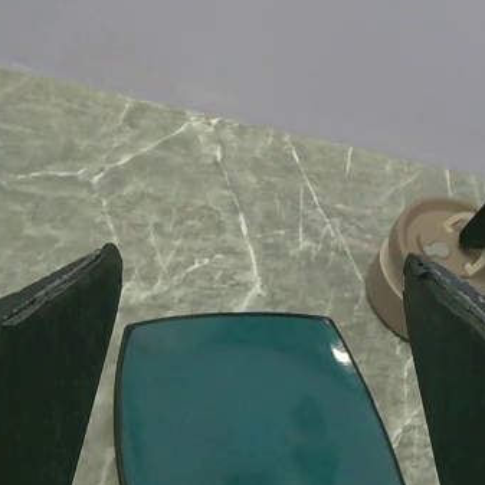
Determine the left-right offset of the teal plate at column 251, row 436 from the fingertips.

left by 1.6 centimetres

does the tan lid fall within 75 centimetres of gripper tips

yes

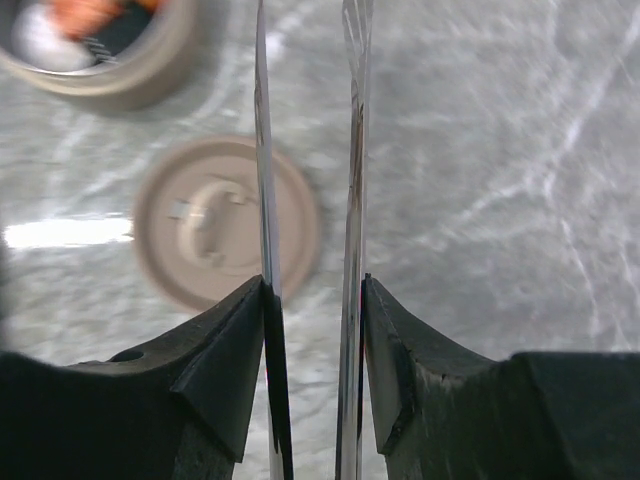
Determine the left-right offset of the round tan-brown ribbed lid from the fingertips.

left by 7.6 centimetres

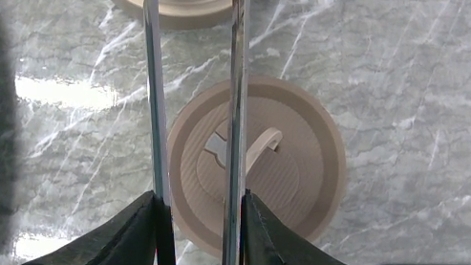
Determine the left-right offset of the round tan-brown ribbed lid from the fingertips.

right by 5.7 centimetres

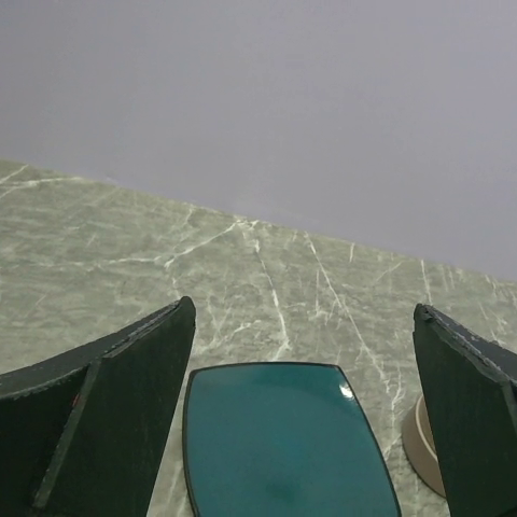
Determine the left-right offset of the teal plate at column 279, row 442 from the fingertips.

left by 3.2 centimetres

